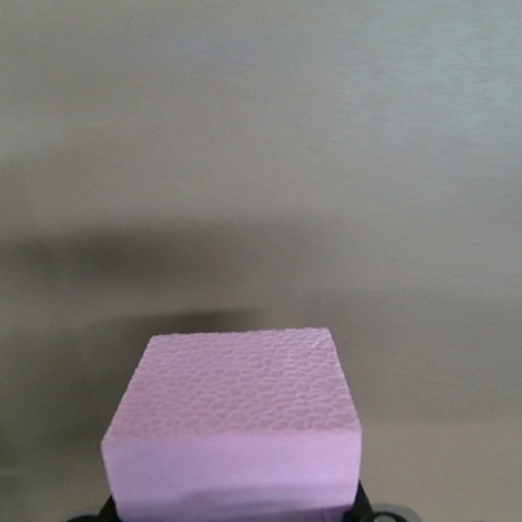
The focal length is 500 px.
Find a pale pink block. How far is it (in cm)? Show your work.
Location: (231, 447)
Edges: (105, 464), (358, 464)
Size in the image = 358 − 105 = 253 px
Actual size ≈ 5.9 cm
Depth = focal length × actual size ÷ size in the image = 500 × 5.9 ÷ 253 = 11.7 cm
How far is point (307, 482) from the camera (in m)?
0.118
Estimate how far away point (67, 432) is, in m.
0.279
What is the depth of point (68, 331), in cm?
26.3
